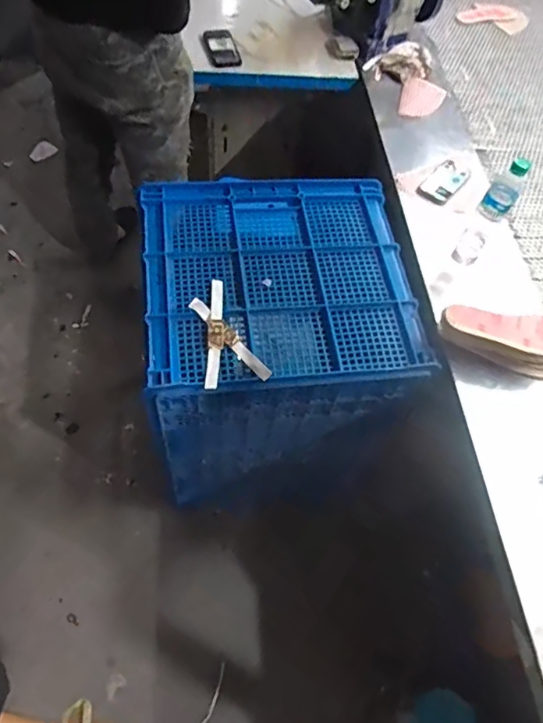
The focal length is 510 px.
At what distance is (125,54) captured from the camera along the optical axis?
3.903 feet

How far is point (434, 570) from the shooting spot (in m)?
1.389

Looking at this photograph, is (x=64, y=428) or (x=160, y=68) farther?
(x=64, y=428)

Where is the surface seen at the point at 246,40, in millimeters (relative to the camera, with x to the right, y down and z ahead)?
(-77, -975, 1560)

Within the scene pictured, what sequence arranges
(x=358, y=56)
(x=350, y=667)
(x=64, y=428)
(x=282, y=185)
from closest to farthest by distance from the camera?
1. (x=282, y=185)
2. (x=350, y=667)
3. (x=358, y=56)
4. (x=64, y=428)

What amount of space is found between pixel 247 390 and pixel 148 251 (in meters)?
0.363

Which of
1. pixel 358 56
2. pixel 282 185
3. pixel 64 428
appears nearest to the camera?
pixel 282 185

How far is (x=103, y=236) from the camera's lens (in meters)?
1.935

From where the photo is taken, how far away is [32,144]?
2217 mm

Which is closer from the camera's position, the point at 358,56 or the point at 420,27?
the point at 358,56

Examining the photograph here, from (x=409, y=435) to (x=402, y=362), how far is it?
429mm

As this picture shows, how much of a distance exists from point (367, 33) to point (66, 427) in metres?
1.469

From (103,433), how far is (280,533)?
0.654 meters

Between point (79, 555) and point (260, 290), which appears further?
point (79, 555)

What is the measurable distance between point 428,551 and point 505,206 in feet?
2.954

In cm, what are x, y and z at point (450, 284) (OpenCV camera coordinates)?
(39.6, -17.0, 113.8)

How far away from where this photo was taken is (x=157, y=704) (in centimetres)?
129.3

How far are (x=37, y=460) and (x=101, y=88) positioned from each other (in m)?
1.078

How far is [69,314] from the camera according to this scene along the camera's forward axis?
1866mm

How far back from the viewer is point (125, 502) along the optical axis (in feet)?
5.033

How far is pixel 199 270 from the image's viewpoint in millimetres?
1036

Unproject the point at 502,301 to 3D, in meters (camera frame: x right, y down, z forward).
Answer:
(0.499, -0.130, 1.110)

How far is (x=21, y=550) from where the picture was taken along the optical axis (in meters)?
1.459
